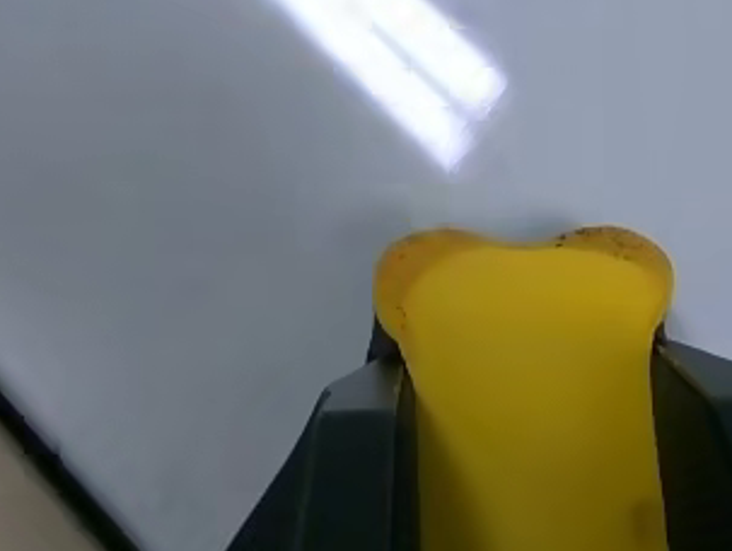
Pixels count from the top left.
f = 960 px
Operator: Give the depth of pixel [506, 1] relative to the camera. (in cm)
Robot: 14.4 cm.
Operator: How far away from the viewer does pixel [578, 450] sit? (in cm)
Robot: 9.2 cm.
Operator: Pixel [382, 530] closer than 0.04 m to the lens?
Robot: No.
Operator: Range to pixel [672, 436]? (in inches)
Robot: 3.4 in.
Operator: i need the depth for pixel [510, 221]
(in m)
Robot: 0.138 m.
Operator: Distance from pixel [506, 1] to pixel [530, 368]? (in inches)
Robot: 2.8 in.
